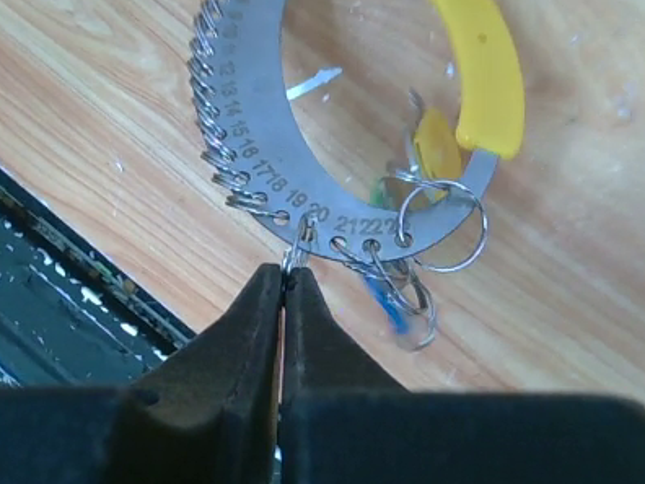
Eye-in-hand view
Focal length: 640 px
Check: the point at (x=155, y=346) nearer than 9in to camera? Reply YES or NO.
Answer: NO
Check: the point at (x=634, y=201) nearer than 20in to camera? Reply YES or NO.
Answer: YES
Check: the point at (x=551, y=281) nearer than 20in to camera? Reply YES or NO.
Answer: YES
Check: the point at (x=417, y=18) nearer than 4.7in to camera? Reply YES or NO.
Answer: NO
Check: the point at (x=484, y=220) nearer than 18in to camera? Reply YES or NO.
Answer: YES
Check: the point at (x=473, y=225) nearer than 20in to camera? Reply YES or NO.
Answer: YES
